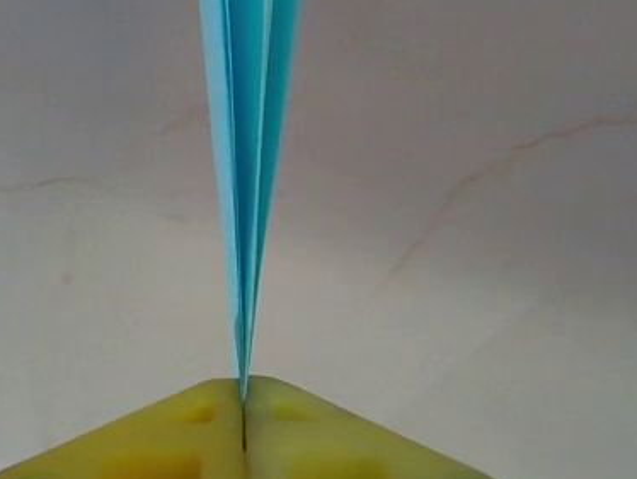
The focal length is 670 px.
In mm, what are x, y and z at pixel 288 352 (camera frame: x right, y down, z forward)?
(-12, 44, 267)

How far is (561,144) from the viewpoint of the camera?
1.011 feet

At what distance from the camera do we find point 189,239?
0.25 meters

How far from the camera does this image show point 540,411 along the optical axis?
1.050 ft

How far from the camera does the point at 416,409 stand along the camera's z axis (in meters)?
0.29

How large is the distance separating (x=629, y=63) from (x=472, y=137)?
9.1 centimetres

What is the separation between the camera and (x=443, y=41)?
0.914 feet

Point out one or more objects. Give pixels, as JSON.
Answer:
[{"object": "paper plane", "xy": [244, 23]}]

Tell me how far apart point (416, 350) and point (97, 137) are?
6.14 inches

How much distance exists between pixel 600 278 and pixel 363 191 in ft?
0.42

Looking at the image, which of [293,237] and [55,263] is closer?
[55,263]

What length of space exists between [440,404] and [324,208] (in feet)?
0.33

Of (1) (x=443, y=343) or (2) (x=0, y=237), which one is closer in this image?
(2) (x=0, y=237)

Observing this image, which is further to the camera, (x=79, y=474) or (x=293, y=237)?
(x=293, y=237)

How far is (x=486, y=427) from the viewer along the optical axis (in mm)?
309

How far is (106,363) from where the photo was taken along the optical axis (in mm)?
239

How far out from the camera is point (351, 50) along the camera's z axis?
0.26 meters

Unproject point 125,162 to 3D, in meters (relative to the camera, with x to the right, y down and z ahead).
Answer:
(-0.069, -0.027, 0.232)
